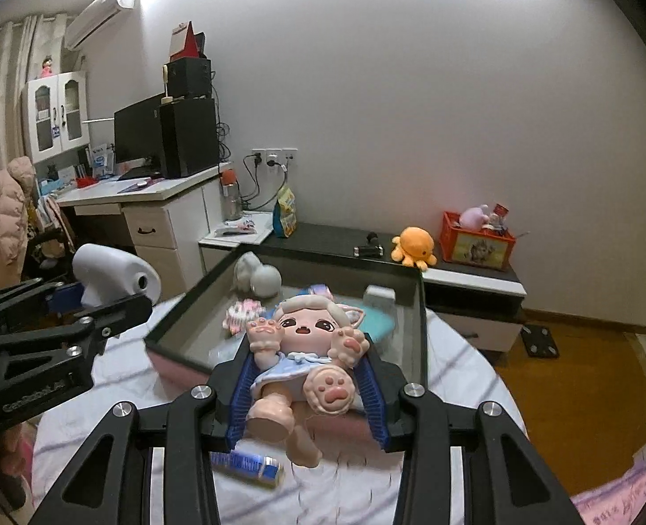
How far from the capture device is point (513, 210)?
1.120m

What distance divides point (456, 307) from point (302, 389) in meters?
1.117

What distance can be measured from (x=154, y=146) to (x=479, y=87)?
1.684 meters

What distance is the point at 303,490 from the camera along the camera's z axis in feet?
0.552

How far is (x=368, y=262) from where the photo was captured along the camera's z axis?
1.273 feet

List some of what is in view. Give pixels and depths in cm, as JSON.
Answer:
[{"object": "tray", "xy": [422, 322], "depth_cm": 28.7}, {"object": "small tube", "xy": [247, 467], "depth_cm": 17.5}, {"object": "doll", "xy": [305, 348], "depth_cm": 10.2}]

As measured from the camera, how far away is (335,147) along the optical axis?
121.7 centimetres

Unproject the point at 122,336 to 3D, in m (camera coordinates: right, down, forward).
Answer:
(-0.282, 0.103, 0.300)

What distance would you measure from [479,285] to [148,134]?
1809mm

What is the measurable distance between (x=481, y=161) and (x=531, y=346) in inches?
39.88

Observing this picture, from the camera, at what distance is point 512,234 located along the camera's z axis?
3.856 feet

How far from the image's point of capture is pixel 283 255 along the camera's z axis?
41.6 cm

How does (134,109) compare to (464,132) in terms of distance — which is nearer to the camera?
(464,132)

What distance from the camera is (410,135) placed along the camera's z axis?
1.102m

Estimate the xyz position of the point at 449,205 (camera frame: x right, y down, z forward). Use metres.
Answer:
(0.616, -0.279, 1.212)

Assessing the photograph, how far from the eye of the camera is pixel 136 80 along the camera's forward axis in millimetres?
1210

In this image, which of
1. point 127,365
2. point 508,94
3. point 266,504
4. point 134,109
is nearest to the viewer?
point 266,504

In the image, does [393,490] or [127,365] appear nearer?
[393,490]
